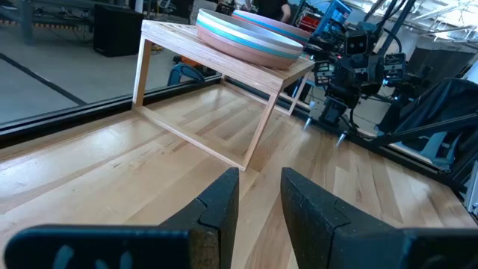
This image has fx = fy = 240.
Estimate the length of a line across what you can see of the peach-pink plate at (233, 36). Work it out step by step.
Real size ≈ 16.7 cm
Opposite edges: (196, 25), (297, 58)
Apparent size = √((297 - 196)² + (58 - 25)²) = 106 px
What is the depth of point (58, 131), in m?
0.356
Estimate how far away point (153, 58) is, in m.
3.694
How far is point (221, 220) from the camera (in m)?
0.061
